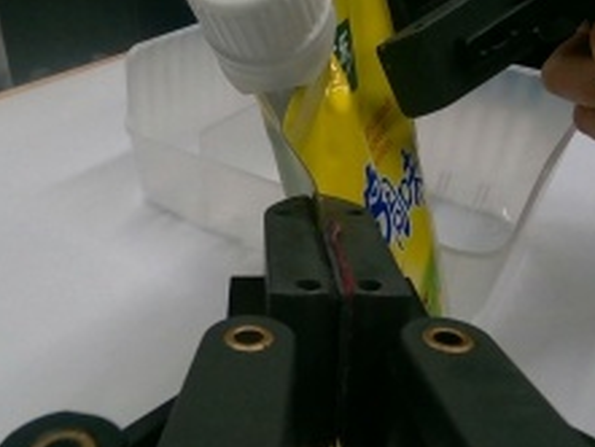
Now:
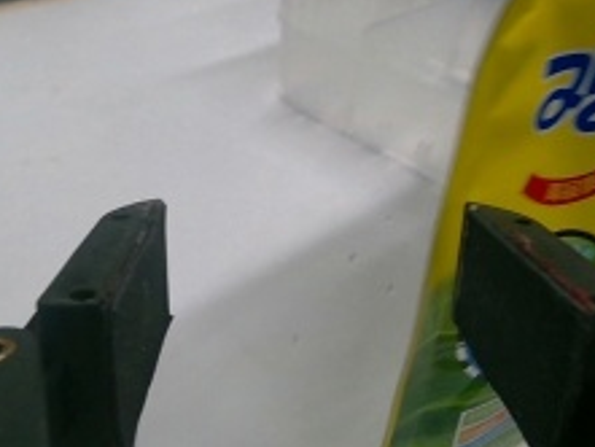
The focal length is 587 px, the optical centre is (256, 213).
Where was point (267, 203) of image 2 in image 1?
[126, 314]
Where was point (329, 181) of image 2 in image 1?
[189, 281]
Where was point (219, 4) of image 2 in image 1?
[92, 108]
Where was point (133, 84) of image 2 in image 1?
out of view
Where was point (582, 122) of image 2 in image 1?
moved
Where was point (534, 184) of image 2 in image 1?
moved
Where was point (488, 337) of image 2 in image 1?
on the gripper
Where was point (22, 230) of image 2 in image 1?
out of view
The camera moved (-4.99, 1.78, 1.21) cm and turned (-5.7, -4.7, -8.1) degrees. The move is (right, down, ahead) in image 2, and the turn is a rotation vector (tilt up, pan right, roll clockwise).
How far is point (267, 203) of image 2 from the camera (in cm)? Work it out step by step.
In image 1: (126, 314)
Lens distortion: small
Corrected for the turn = (126, 314) rotated by (5.7, 4.7, 8.1) degrees = (168, 238)
Parallax in x = 168 - 267 = -99 px
Pixels from centre = 168 - 256 = -88 px
Depth = (focal length * move right - pixels from centre * move ahead) / parallax = (587 * (-4.99) - (-88) * 1.21) / (-99) = (-2929.13 - (-106.48)) / (-99) = -2822.65 / (-99) = 28.5 cm
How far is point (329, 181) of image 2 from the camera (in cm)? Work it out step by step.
In image 1: (189, 281)
Lens distortion: small
Corrected for the turn = (189, 281) rotated by (5.7, 4.7, 8.1) degrees = (233, 216)
Parallax in x = 233 - 329 = -96 px
Pixels from centre = 233 - 256 = -23 px
Depth = (focal length * move right - pixels from centre * move ahead) / parallax = (587 * (-4.99) - (-23) * 1.21) / (-96) = (-2929.13 - (-27.83)) / (-96) = -2901.3 / (-96) = 30.2 cm
